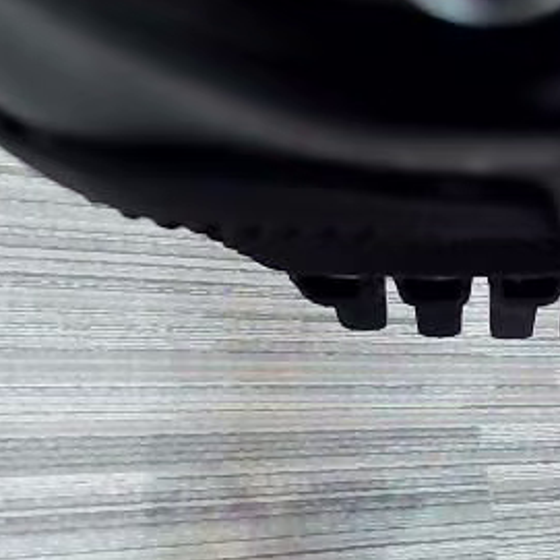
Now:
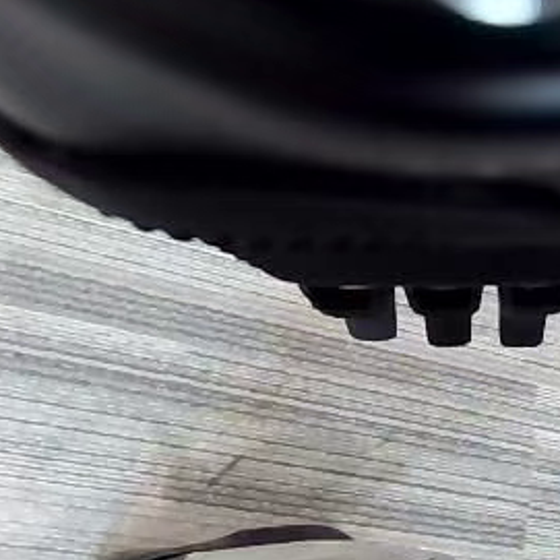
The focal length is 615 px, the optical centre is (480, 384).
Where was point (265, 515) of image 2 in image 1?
out of view
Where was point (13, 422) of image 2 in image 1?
out of view
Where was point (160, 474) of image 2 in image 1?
out of view
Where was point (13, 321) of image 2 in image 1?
out of view
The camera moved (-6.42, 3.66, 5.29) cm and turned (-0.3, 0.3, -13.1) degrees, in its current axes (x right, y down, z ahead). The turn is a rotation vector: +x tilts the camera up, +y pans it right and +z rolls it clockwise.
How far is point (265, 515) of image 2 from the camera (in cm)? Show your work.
Match in image 1: out of view, so can't triangulate
Estimated depth ≈ 46.0 cm
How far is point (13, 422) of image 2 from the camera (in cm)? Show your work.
Match in image 1: out of view, so can't triangulate
Estimated depth ≈ 41.4 cm
